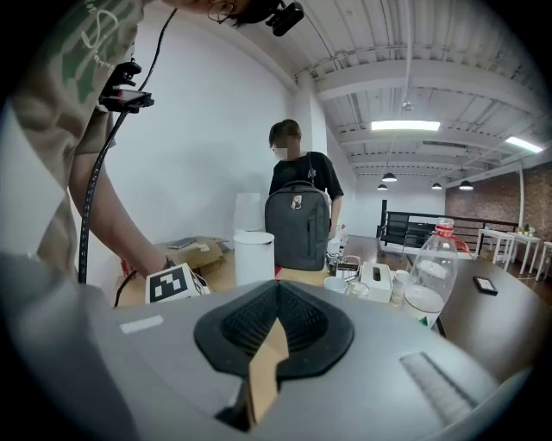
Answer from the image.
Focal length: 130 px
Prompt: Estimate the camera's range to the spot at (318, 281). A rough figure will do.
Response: I'd say 52 centimetres.

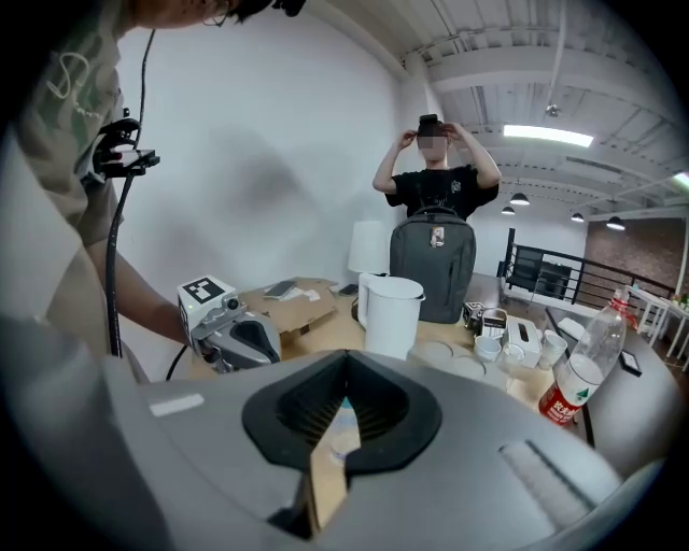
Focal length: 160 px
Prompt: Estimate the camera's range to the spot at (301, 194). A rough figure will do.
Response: I'd say 67 centimetres.

